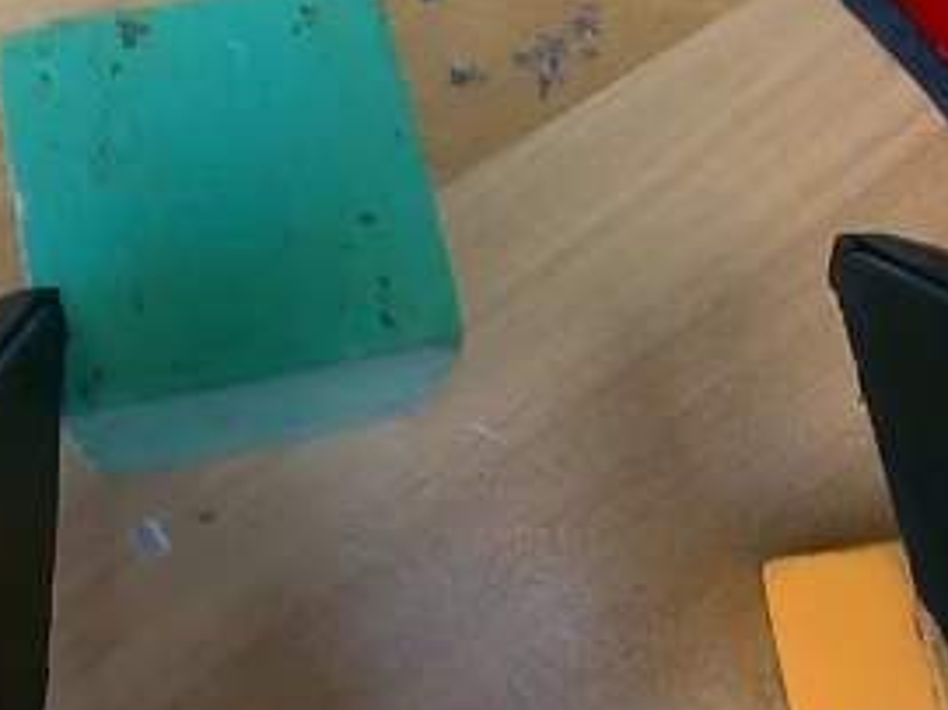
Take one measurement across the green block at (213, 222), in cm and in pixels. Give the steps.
Physical size ≈ 4.0 cm
Opposite edges: (22, 261), (430, 180)
Apparent size = sqrt((430 - 22)^2 + (261 - 180)^2) = 416 px
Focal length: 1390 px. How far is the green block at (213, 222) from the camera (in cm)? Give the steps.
Distance = focal length * physical size / apparent size = 1390 * 4.0 / 416 = 13.4 cm
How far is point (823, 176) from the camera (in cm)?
17.7
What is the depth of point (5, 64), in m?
0.139
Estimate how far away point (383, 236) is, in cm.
13.3
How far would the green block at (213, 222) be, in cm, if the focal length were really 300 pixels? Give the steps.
Distance = focal length * physical size / apparent size = 300 * 4.0 / 416 = 2.9 cm
